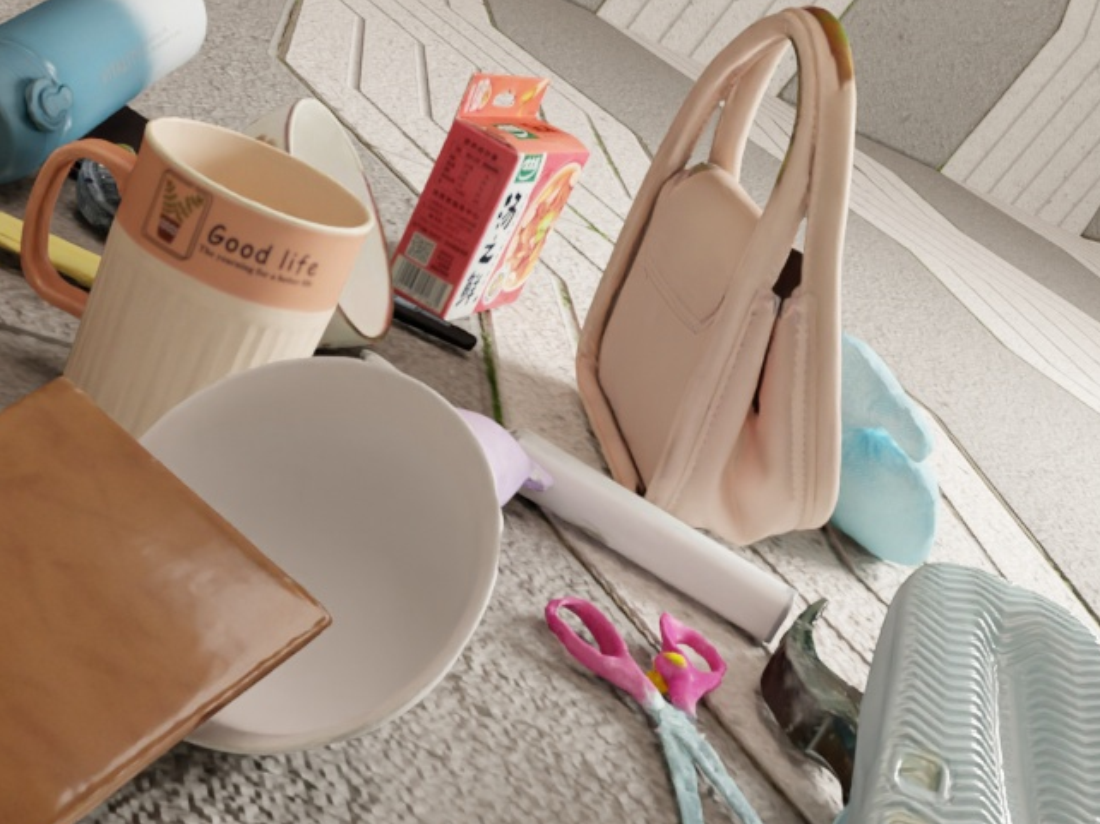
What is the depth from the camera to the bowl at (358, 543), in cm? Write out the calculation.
Edges: (321, 355), (321, 745)
True size parallel to the image plane ≈ 11.3 cm
Size in the image = 745 − 355 = 390 px
Focal length ≈ 1570 px
Depth = focal length × true size ÷ size in the image = 1570 × 11.3 ÷ 390 = 45.5 cm
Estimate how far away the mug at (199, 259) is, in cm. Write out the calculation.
Edges: (22, 232), (377, 232)
True size parallel to the image plane ≈ 12.8 cm
Size in the image = 377 − 22 = 355 px
Depth = focal length × true size ÷ size in the image = 1570 × 12.8 ÷ 355 = 56.6 cm
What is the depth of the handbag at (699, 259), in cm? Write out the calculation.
Edges: (767, 14), (743, 544)
True size parallel to the image plane ≈ 25.1 cm
Size in the image = √((767 − 743)² + (544 − 14)²) = 531 px
Depth = focal length × true size ÷ size in the image = 1570 × 25.1 ÷ 531 = 74.2 cm
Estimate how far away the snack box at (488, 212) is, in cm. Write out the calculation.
Edges: (546, 81), (440, 320)
True size parallel to the image plane ≈ 14.6 cm
Size in the image = √((546 − 440)² + (320 − 81)²) = 261 px
Depth = focal length × true size ÷ size in the image = 1570 × 14.6 ÷ 261 = 87.8 cm
